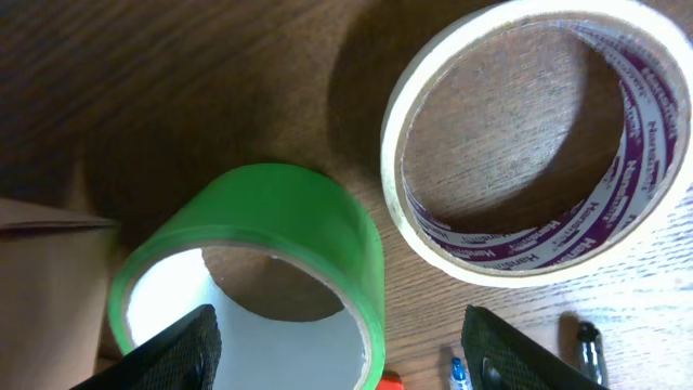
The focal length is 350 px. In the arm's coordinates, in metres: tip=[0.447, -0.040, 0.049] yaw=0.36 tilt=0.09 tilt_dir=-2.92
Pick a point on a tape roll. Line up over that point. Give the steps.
Tape roll: at (273, 209)
Where the gripper would land: (344, 307)
Error right in the image ≈ -0.023 m
Error up in the image ≈ 0.022 m
Image right, in the arm's axes = (cos(yaw), sin(yaw)) = (cos(0.36), sin(0.36)) = (0.936, 0.352)
Image up, in the arm's axes = (-sin(yaw), cos(yaw)) = (-0.352, 0.936)
Move = error right · image right + error up · image up = -0.023 · (0.936, 0.352) + 0.022 · (-0.352, 0.936) = (-0.029, 0.012) m
New position = tip + move = (0.447, -0.040) + (-0.029, 0.012) = (0.418, -0.028) m
Length of the move = √((-0.029)² + 0.012²) = 0.031 m
Lined up to begin with (within 0.02 m)? 0.031 ≥ 0.02, so no
